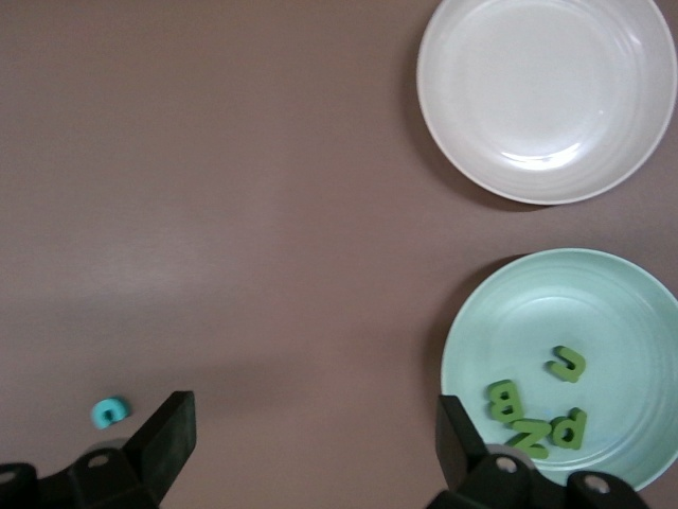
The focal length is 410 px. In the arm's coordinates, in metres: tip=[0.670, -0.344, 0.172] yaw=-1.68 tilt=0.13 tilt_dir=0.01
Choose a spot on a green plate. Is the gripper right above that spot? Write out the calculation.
Green plate: at (625, 308)
Going straight down, the gripper lands at: (334, 342)
Offset right in the image ≈ 0.235 m
Offset up in the image ≈ 0.026 m
Image right, in the arm's axes = (cos(yaw), sin(yaw)) = (cos(-1.68), sin(-1.68)) = (-0.109, -0.994)
Image up, in the arm's axes = (-sin(yaw), cos(yaw)) = (0.994, -0.109)
Move = offset right × image right + offset up × image up = 0.235 × (-0.109, -0.994) + 0.026 × (0.994, -0.109) = (0.000, -0.236) m
Goal = tip + move = (0.670, -0.344) + (0.000, -0.236) = (0.670, -0.580) m
Length of the move = √(0.000² + (-0.236)²) = 0.236 m
Lined up (within 0.02 m)? 0.236 ≥ 0.02, so no
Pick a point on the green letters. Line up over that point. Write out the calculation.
Green letters: at (535, 419)
Going straight down, the gripper lands at: (334, 342)
Offset right in the image ≈ 0.163 m
Offset up in the image ≈ -0.064 m
Image right, in the arm's axes = (cos(yaw), sin(yaw)) = (cos(-1.68), sin(-1.68)) = (-0.109, -0.994)
Image up, in the arm's axes = (-sin(yaw), cos(yaw)) = (0.994, -0.109)
Move = offset right × image right + offset up × image up = 0.163 × (-0.109, -0.994) + (-0.064) × (0.994, -0.109) = (-0.081, -0.155) m
Goal = tip + move = (0.670, -0.344) + (-0.081, -0.155) = (0.589, -0.499) m
Length of the move = √((-0.081)² + (-0.155)²) = 0.175 m
Lined up before moving (within 0.02 m)? 0.175 ≥ 0.02, so no
